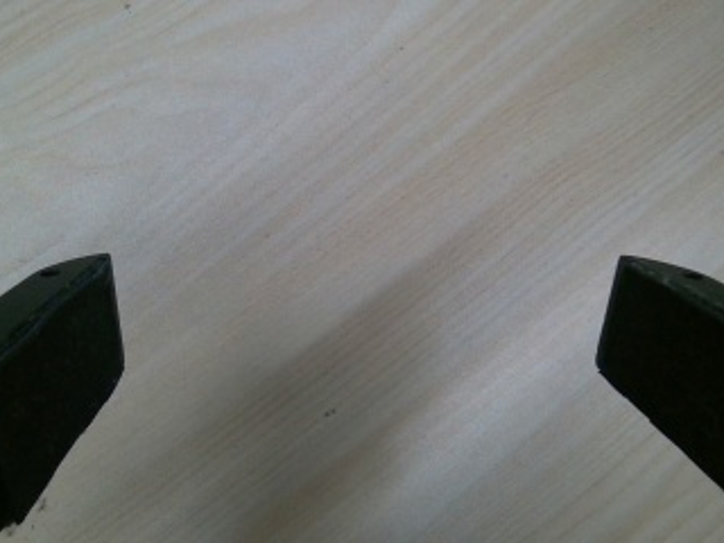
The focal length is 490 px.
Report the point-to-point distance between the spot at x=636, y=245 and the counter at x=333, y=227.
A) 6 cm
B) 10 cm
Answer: B
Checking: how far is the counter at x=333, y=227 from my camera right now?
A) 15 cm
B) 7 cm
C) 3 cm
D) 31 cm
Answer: A
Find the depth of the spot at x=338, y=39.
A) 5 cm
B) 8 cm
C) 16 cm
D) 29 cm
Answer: C
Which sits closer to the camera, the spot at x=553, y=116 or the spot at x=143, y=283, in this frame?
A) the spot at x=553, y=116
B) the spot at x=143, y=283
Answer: B
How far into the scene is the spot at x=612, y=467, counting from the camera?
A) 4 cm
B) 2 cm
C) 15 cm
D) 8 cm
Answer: C
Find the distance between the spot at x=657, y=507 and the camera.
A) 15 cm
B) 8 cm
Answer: A
